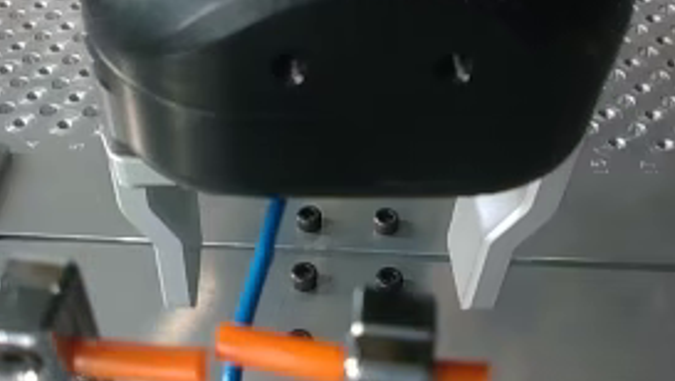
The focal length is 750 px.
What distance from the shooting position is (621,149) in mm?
331

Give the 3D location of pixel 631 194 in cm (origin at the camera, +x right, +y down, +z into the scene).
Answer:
(11.6, 0.2, 31.1)

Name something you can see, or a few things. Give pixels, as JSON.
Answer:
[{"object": "cable", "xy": [255, 268]}]

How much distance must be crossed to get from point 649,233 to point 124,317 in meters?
0.20

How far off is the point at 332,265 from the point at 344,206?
0.105 ft

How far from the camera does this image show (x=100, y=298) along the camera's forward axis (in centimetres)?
26.1

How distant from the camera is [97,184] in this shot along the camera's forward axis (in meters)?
0.30

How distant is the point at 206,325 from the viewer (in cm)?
25.4

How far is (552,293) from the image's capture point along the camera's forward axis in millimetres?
272

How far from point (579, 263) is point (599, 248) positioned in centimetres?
1.1

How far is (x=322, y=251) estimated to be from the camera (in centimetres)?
28.1

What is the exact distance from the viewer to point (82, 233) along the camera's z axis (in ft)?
0.93

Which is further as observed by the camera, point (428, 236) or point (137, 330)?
point (428, 236)

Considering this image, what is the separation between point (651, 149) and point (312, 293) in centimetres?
16.3

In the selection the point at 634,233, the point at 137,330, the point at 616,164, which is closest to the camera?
the point at 137,330

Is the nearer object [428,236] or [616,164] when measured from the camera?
[428,236]

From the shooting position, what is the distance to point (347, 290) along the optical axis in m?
0.27

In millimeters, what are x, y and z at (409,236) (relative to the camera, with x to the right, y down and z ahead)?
(27, 18, 289)
